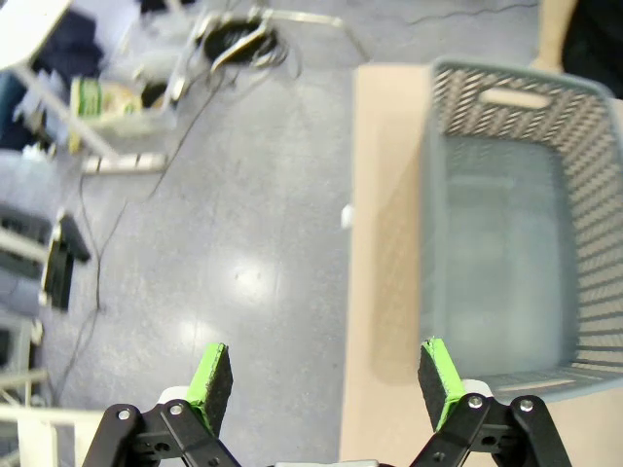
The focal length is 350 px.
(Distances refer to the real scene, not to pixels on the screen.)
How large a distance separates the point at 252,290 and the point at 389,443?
990mm

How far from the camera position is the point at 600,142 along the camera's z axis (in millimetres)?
288

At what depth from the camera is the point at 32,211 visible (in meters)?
1.537

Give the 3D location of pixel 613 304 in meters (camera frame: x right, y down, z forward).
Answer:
(0.307, 0.071, 0.259)

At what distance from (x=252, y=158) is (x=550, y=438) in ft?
4.701

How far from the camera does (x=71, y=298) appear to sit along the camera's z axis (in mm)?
1354

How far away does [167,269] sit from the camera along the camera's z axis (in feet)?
4.364

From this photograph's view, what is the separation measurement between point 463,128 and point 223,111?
1342 millimetres

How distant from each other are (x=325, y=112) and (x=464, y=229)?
1191mm

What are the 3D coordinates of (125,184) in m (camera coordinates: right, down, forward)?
(-0.865, -0.232, 1.477)

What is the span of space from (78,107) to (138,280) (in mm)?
863

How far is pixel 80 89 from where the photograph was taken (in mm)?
1294

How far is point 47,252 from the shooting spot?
1363 millimetres

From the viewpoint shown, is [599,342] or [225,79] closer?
[599,342]

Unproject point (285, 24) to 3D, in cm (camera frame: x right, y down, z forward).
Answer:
(-13.6, -110.0, 163.4)

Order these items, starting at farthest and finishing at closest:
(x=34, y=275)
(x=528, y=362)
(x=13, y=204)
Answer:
(x=13, y=204) → (x=34, y=275) → (x=528, y=362)

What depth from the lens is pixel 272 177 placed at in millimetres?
1383

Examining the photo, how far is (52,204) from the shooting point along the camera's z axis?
59.95 inches

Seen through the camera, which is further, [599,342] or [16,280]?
[16,280]

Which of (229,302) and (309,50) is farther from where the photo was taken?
(309,50)

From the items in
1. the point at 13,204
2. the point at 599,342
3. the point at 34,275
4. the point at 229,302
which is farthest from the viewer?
the point at 13,204

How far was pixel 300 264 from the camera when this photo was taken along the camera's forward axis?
127.2 cm

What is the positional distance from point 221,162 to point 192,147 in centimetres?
17.9
